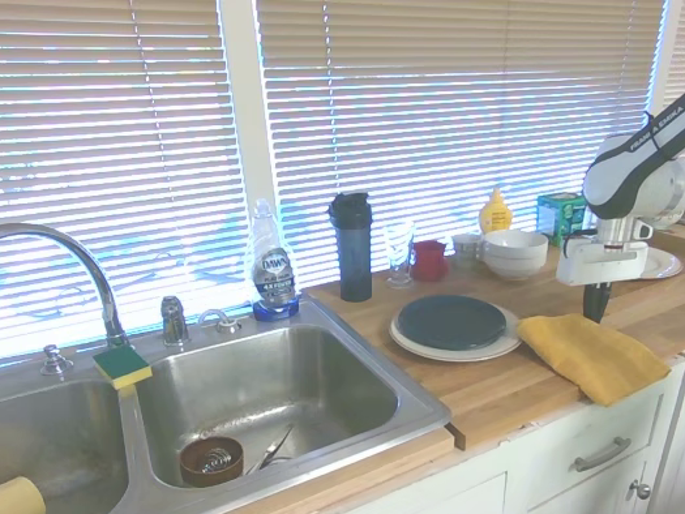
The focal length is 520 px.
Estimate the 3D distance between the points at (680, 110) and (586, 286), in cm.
35.5
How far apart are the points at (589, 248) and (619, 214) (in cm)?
12.2
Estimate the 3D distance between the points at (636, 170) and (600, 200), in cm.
6.5
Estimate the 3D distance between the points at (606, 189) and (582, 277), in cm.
18.8
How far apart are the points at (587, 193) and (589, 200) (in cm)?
1.0
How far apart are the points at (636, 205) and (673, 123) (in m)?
0.128
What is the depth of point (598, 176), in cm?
77.2
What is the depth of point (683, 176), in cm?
78.1
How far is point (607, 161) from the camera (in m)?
0.765
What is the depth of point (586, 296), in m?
0.964
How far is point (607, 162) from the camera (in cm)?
76.4
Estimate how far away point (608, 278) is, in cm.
94.0
